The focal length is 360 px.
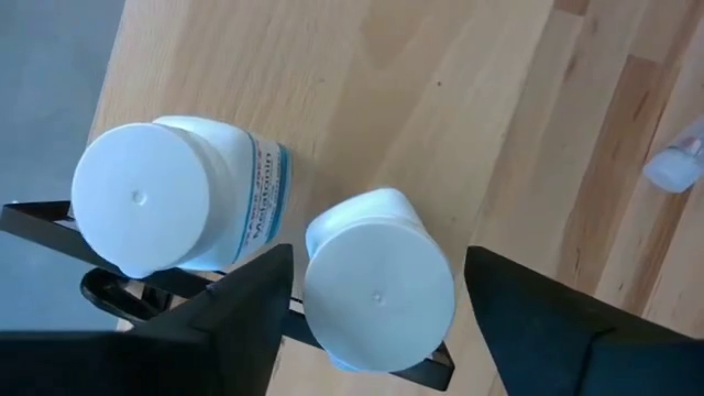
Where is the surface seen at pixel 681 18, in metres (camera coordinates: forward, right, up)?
(0.292, 0.270, 0.151)

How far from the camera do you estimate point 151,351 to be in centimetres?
4.1

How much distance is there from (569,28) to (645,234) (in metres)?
0.189

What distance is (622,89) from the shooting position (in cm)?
29.9

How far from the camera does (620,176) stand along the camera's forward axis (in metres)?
0.303

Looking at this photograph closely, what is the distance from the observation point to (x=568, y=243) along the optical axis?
1.019 ft

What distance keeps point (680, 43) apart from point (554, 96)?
10.7cm

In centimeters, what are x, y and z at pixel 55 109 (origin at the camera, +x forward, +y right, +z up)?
(122.4, -103.7, 31.8)

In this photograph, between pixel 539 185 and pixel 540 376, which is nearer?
pixel 540 376

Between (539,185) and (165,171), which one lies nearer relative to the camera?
(165,171)

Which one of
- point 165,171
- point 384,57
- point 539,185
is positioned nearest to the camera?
point 165,171

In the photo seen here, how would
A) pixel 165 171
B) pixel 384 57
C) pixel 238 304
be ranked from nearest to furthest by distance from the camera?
pixel 238 304, pixel 165 171, pixel 384 57

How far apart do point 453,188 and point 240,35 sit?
0.127m

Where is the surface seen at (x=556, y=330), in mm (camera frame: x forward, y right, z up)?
(68, 39, -25)

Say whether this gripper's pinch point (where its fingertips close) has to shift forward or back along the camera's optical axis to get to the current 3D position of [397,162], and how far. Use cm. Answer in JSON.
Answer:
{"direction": "forward", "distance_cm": 6.2}

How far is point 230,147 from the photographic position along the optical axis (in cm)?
10.9

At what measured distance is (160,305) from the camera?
0.322m

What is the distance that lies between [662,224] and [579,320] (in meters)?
0.329

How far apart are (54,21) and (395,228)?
1.639 m

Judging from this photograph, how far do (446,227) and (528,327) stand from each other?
97mm

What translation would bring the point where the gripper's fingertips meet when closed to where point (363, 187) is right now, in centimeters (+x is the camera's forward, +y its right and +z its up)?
(6.4, -0.6, 2.6)

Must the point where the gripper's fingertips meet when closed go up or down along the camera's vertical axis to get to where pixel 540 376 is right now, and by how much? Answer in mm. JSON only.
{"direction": "down", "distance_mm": 17}

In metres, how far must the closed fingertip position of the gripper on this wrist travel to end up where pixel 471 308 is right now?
0.245

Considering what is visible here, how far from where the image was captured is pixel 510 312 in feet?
0.270

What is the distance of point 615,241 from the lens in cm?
30.7

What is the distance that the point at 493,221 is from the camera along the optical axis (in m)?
0.314
